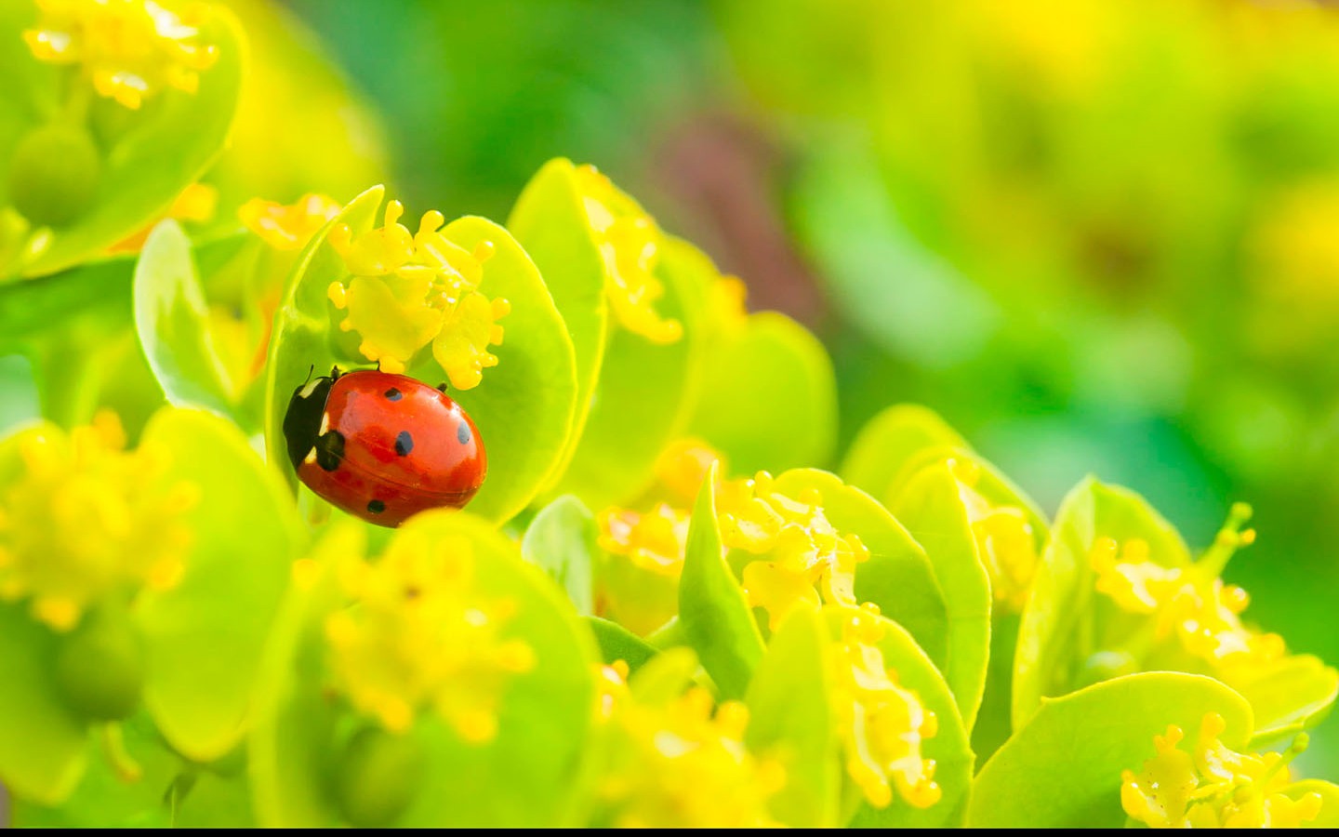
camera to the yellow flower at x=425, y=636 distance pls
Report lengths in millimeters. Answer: 63 mm
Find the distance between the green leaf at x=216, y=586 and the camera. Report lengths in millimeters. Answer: 66 mm
